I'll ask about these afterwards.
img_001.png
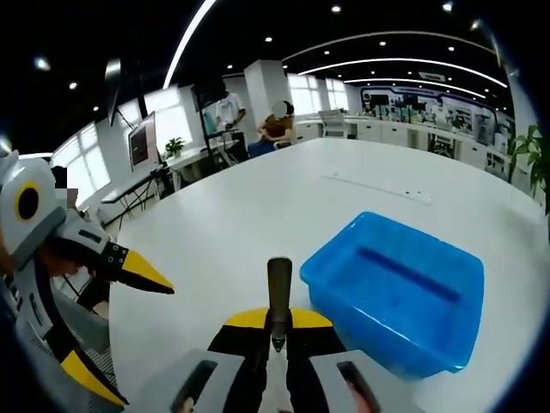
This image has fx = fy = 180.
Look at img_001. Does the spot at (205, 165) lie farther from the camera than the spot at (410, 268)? Yep.
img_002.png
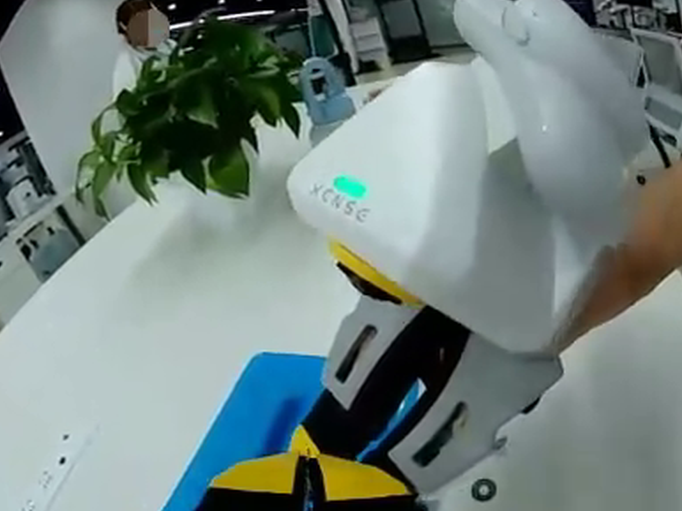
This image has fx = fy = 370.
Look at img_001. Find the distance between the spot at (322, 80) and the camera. It's roughly 441.6 cm from the lens.
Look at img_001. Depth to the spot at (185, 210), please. Close to 47.7 cm.
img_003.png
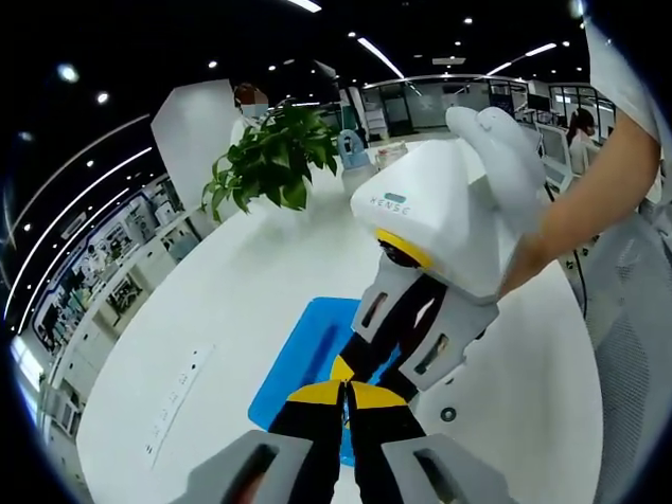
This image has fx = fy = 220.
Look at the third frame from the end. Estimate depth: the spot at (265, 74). Roughly 319.1 cm from the viewpoint.
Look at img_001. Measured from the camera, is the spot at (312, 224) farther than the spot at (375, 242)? Yep.
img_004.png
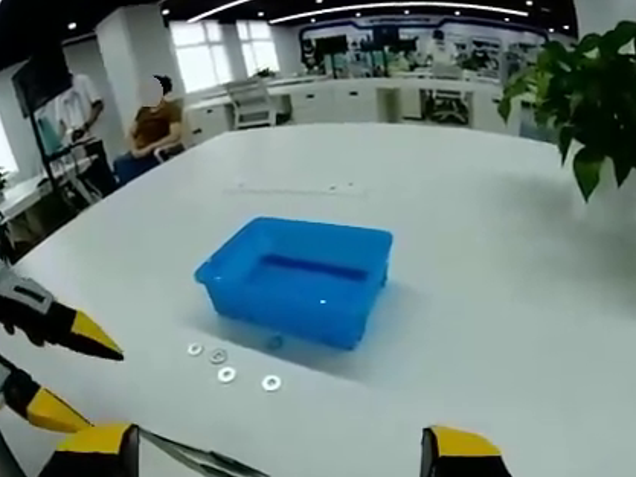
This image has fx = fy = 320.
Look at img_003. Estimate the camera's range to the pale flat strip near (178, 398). Looks like 25.4 cm.
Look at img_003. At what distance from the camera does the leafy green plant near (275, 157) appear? 43.7 cm.
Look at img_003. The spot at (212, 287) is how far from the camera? Maybe 51.6 cm.
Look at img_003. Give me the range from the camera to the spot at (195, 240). About 311.2 cm.
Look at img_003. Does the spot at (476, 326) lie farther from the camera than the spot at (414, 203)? Yep.
